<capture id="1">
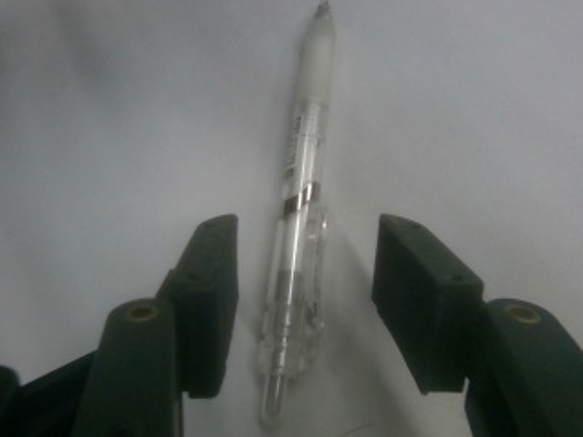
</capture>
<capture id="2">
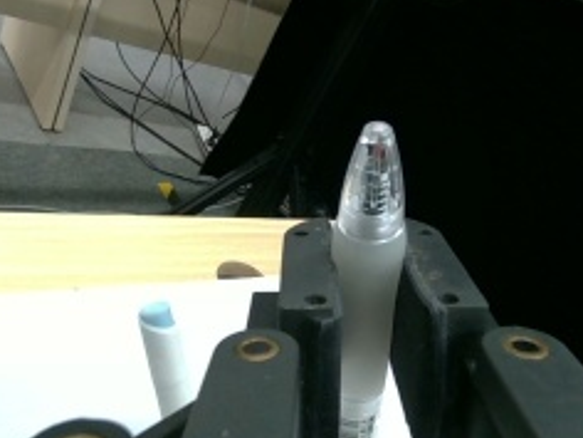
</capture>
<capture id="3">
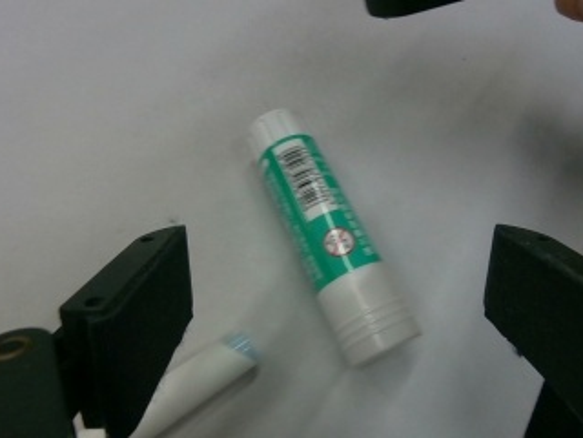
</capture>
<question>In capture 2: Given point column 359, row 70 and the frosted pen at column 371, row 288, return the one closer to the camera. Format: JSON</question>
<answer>{"result": "frosted pen at column 371, row 288"}</answer>
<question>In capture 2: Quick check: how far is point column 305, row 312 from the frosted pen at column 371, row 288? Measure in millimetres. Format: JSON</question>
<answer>{"result_mm": 20}</answer>
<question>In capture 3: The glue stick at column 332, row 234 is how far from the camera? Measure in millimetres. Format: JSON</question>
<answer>{"result_mm": 130}</answer>
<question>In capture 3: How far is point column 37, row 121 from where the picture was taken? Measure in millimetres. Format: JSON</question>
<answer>{"result_mm": 173}</answer>
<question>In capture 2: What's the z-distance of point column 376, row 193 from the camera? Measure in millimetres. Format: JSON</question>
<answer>{"result_mm": 85}</answer>
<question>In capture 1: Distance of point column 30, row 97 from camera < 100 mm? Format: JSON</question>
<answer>{"result": false}</answer>
